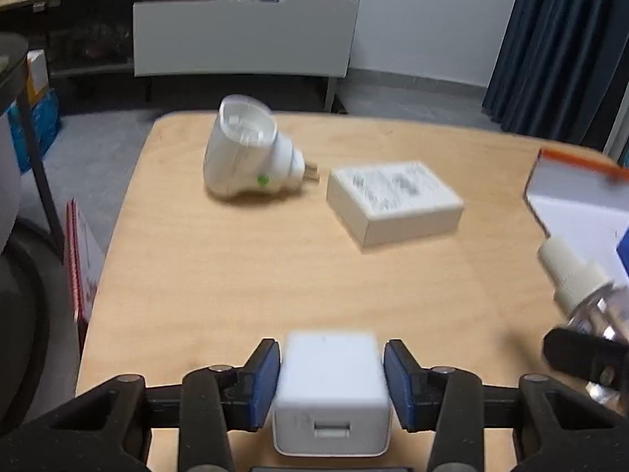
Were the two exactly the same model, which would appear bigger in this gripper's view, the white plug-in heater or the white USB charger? the white USB charger
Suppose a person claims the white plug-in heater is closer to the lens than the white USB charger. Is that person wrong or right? wrong
